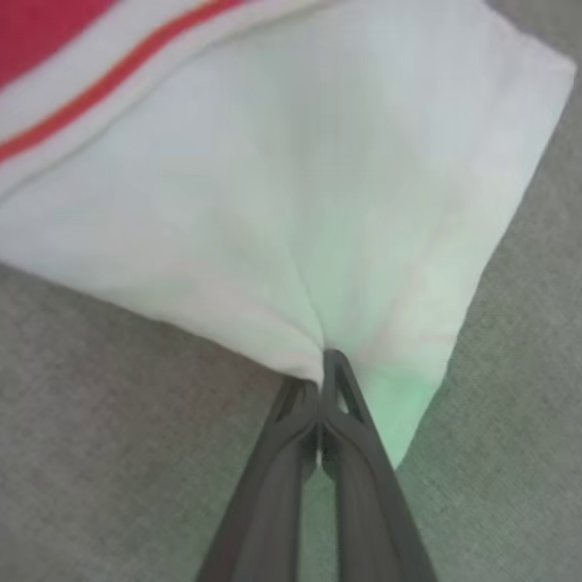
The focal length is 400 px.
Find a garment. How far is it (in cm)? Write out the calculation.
Position in the image: (248, 166)
Edges: (51, 53), (489, 256)
Size in the image = sqrt((489 - 51)**2 + (256 - 53)**2) = 483 px
Actual size ~ 11.7 cm
Depth = focal length * actual size / size in the image = 400 * 11.7 / 483 = 9.7 cm
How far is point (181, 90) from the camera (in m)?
0.088
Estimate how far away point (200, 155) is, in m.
0.089
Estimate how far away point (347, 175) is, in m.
0.101
